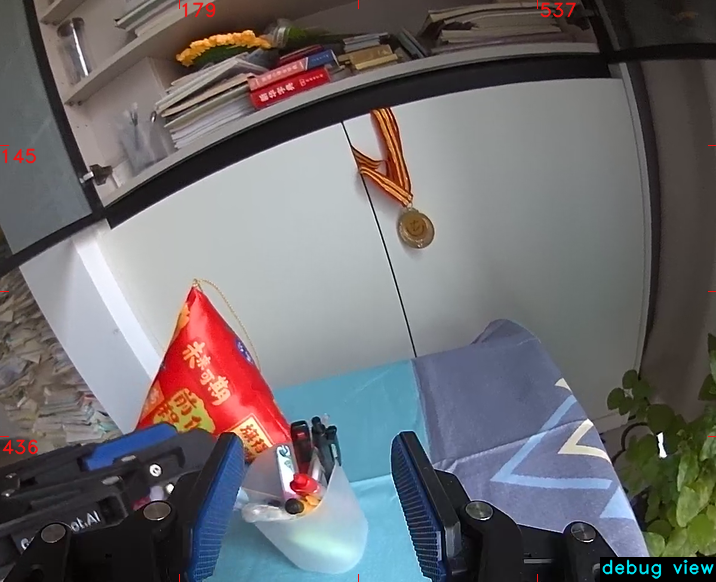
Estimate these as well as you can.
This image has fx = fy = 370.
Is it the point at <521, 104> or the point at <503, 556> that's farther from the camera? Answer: the point at <521, 104>
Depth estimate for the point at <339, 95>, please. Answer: about 53.3 centimetres
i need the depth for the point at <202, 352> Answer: about 34.4 centimetres
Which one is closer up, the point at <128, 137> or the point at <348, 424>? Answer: the point at <348, 424>
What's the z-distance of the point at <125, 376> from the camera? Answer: about 68.6 centimetres
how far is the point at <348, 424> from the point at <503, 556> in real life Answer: about 34.6 centimetres
